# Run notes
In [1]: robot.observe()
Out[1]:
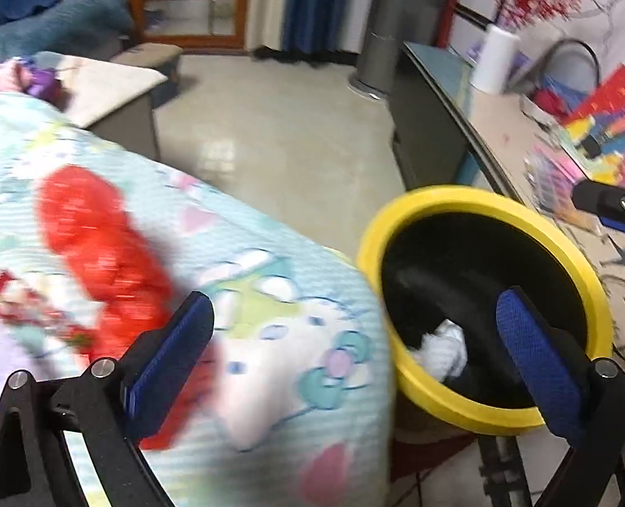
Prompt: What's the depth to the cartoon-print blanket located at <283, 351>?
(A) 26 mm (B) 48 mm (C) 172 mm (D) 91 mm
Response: C

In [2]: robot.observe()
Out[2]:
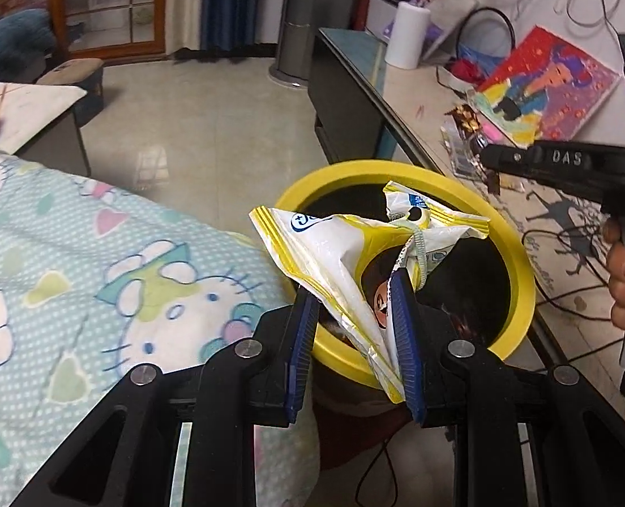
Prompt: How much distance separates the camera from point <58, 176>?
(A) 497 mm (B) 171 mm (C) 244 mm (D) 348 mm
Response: C

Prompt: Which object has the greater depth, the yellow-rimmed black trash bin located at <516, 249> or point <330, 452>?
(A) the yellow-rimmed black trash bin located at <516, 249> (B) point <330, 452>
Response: B

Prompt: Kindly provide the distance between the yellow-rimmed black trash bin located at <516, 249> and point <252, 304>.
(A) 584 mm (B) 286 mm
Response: B

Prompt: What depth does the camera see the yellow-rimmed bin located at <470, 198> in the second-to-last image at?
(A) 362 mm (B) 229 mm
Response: A

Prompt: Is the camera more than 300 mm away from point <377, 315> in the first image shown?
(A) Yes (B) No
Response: B

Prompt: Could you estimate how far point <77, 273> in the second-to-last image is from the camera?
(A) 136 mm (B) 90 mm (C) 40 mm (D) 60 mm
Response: A

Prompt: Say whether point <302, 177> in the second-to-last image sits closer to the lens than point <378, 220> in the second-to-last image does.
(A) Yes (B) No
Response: B

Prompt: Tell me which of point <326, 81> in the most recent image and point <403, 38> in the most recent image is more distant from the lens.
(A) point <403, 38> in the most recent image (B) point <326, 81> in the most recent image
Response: B

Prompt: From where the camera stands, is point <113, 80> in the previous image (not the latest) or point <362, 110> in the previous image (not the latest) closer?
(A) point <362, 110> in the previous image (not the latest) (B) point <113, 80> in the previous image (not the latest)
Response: B

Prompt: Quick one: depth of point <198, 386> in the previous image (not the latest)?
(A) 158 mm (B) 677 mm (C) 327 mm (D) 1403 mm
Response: A

